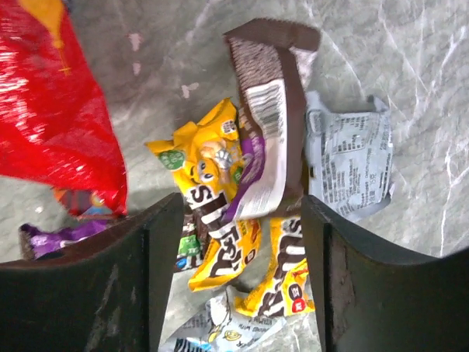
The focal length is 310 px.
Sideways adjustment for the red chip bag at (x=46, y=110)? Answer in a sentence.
The lateral offset of the red chip bag at (x=46, y=110) from the gripper fingertips is 7.2 centimetres left.
